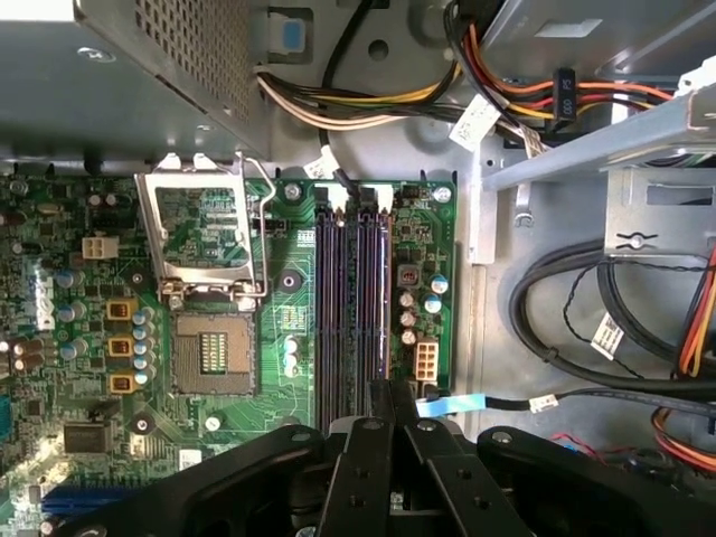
The open processor socket at [214, 352] measures 40 millimetres across.
The estimated depth of the open processor socket at [214, 352] from the camera is 221 millimetres.
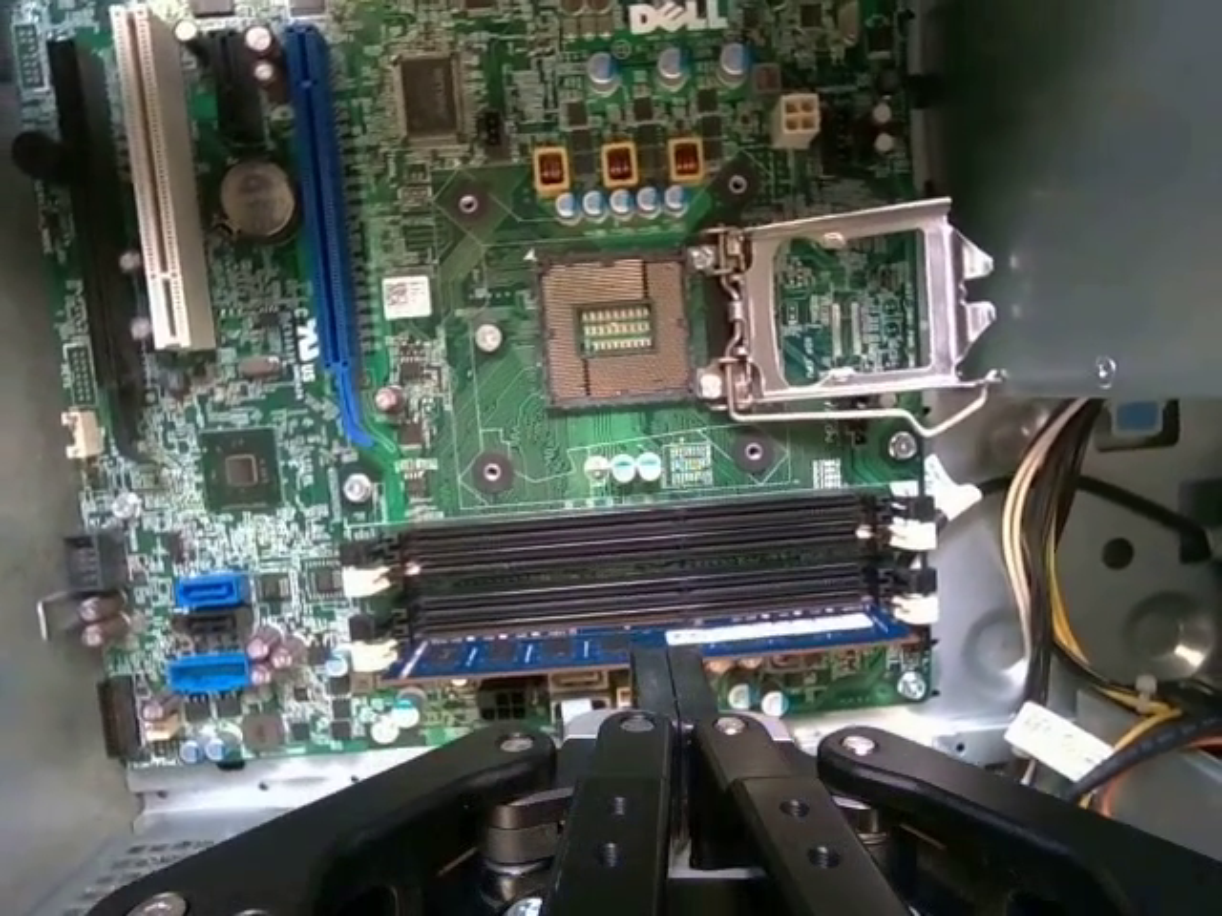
The processor socket at [615, 334] measures 40 millimetres across.
The estimated depth of the processor socket at [615, 334] from the camera is 213 millimetres.
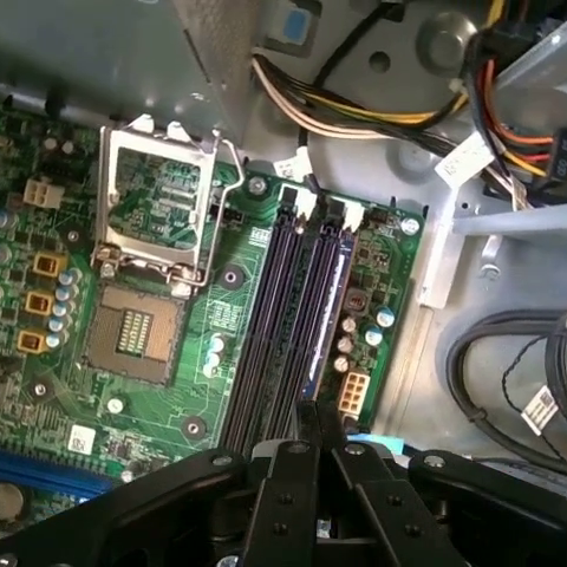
The estimated depth of the open processor socket at [145, 331] from the camera is 219 millimetres.
